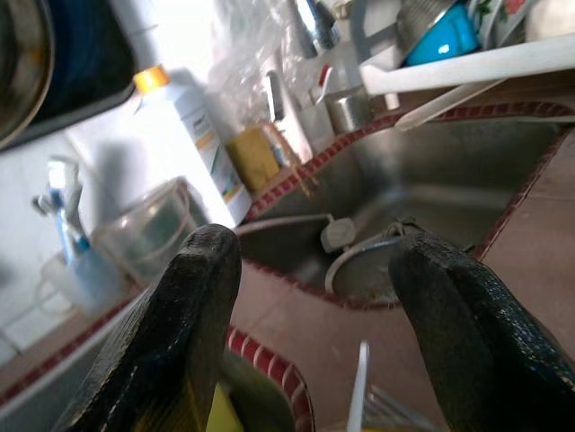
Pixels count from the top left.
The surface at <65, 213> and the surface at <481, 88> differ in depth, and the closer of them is the surface at <65, 213>.
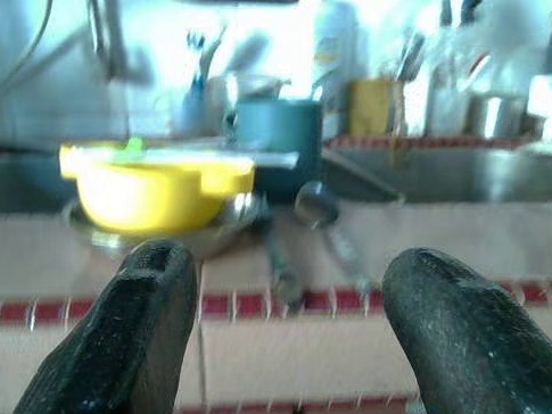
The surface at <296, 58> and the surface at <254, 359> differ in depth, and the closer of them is the surface at <254, 359>.
